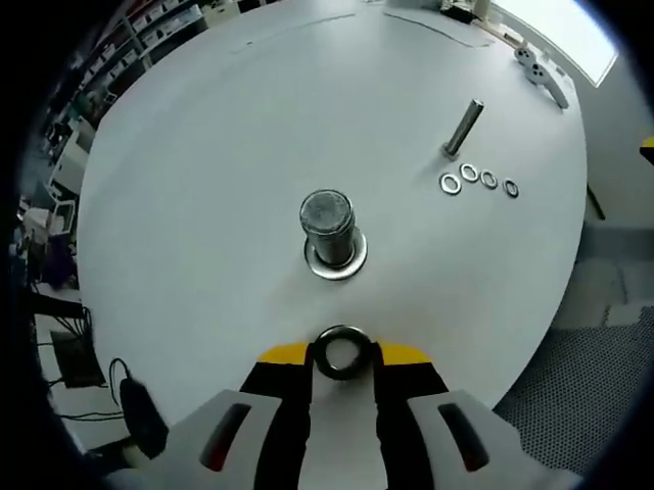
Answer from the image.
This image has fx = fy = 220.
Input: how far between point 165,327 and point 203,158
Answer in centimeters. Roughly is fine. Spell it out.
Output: fifteen centimetres
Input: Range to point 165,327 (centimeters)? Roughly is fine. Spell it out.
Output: thirteen centimetres
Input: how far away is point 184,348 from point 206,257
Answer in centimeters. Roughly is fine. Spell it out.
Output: eight centimetres
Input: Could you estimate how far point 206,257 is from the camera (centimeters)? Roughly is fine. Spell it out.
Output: fourteen centimetres
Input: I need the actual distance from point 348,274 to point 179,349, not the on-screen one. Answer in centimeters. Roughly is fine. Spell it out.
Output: fifteen centimetres
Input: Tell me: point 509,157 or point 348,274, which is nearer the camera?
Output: point 348,274
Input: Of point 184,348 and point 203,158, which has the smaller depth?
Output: point 184,348
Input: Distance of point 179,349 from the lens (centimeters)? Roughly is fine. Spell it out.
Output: twelve centimetres
